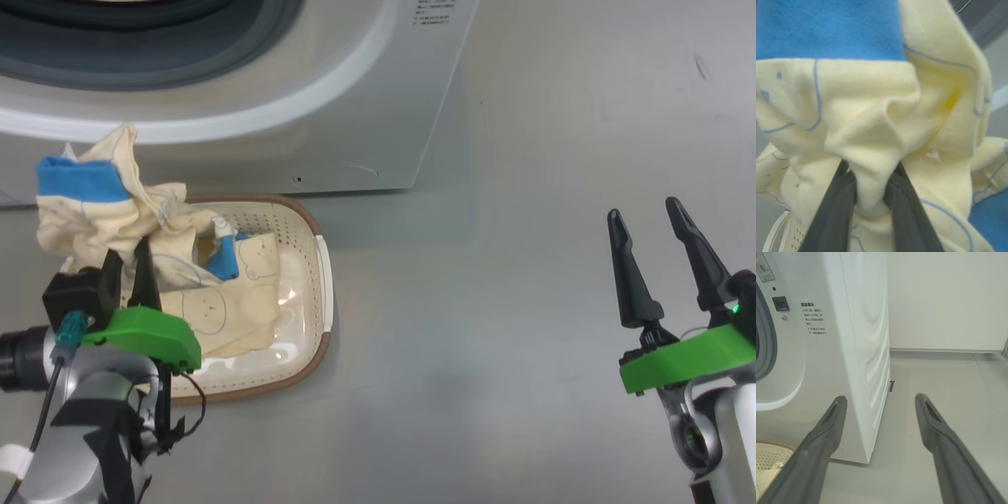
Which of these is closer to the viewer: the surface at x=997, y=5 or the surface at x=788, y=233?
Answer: The surface at x=997, y=5
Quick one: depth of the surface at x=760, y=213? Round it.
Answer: ~45 cm
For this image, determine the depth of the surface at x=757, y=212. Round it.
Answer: ~45 cm
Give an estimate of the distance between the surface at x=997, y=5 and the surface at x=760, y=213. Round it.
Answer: ~56 cm
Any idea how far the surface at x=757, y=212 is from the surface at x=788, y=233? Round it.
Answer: ~19 cm
